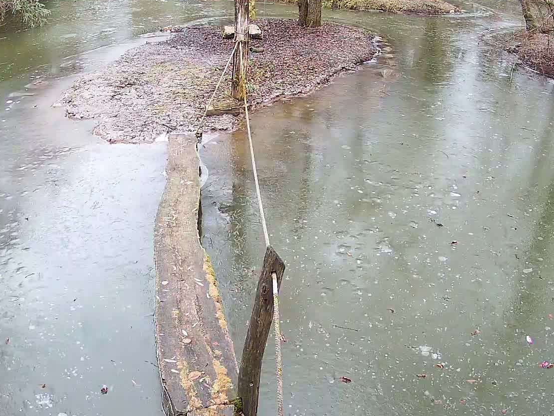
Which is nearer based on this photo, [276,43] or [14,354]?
[14,354]

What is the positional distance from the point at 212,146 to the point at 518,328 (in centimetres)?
487

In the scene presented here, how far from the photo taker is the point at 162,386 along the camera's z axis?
4488mm

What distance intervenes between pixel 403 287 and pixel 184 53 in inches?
367

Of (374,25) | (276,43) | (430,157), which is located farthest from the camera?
(374,25)

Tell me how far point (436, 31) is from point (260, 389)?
14468mm

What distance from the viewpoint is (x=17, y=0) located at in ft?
54.9

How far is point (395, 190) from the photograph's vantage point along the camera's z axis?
770 centimetres

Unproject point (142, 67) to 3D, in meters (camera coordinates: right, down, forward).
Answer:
(-2.62, -2.73, 12.48)

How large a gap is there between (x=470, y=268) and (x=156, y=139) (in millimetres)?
4752

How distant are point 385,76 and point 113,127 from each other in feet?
18.8

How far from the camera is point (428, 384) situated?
15.7 ft

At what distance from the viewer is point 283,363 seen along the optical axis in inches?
196

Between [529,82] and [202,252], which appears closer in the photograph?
[202,252]

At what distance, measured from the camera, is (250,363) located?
12.0ft

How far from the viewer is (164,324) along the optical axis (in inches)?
177

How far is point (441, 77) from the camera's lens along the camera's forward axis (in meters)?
12.8

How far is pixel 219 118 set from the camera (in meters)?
9.83

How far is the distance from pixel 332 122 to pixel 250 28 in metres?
1.93

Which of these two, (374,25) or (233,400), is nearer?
(233,400)

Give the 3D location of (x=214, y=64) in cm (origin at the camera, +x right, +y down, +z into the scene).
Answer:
(-125, -286, 1275)

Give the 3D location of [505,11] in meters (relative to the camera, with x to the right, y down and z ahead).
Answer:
(7.33, -6.30, 20.70)

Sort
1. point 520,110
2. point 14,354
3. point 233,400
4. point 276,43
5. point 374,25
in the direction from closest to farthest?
point 233,400
point 14,354
point 520,110
point 276,43
point 374,25
